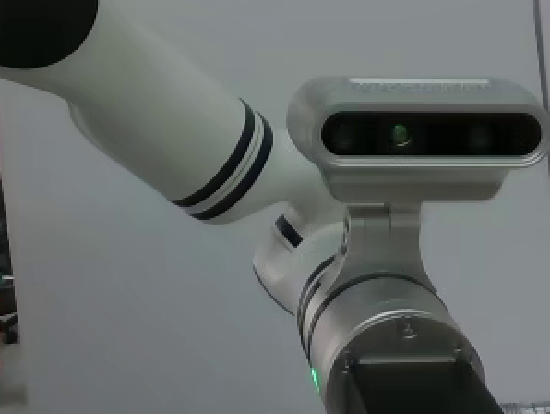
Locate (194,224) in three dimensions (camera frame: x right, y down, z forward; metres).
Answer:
(-0.057, 0.012, 0.794)

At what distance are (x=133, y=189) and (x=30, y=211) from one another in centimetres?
7.7

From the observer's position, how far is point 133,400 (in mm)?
813

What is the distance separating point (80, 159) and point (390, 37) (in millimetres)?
236

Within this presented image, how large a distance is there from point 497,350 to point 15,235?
1.150ft

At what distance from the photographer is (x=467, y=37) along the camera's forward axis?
0.762 m

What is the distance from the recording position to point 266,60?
0.777 m

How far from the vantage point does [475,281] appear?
78.1 cm

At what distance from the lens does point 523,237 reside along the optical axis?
30.48 inches

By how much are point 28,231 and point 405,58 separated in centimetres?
29.5

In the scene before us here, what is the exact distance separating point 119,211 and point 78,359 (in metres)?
0.111

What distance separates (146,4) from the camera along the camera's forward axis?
0.781m

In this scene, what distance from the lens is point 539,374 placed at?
785 millimetres

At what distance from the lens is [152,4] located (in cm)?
78.0

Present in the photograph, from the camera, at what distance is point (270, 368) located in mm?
802

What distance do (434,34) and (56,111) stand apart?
0.272 m

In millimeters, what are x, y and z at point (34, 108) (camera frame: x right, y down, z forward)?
(-171, -70, 795)

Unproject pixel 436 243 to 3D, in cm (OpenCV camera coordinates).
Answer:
(11.3, 2.5, 78.2)
